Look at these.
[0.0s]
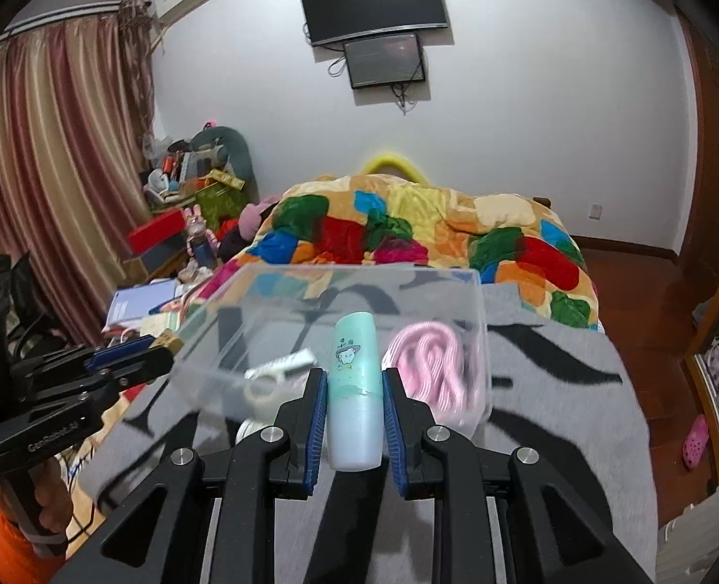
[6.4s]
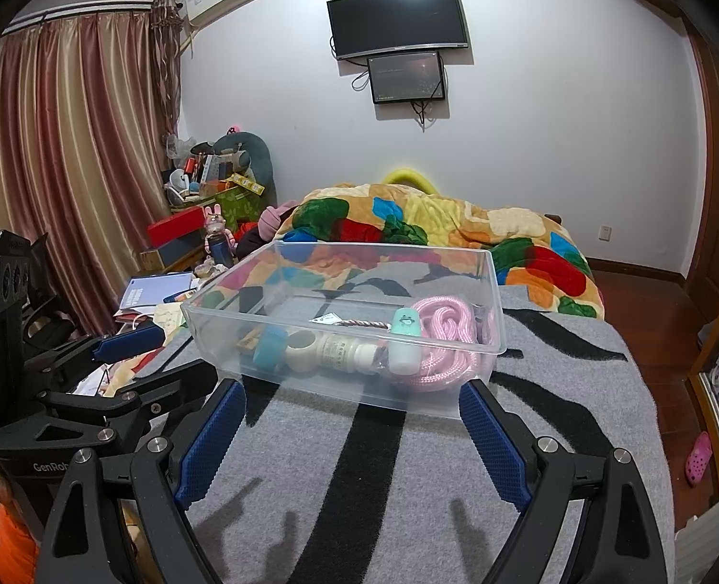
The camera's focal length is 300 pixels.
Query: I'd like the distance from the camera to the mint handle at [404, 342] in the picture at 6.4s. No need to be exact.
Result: 17 cm
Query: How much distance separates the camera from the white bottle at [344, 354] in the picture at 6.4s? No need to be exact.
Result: 19 cm
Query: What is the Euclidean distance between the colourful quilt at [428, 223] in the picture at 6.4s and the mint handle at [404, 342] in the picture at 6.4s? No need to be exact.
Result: 73 cm
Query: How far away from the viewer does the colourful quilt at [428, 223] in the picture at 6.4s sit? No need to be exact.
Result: 84 cm
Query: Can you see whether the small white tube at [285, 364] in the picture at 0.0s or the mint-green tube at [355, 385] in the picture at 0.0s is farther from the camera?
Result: The small white tube
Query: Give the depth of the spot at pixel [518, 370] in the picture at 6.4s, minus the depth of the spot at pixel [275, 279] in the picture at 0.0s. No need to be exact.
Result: -10 cm
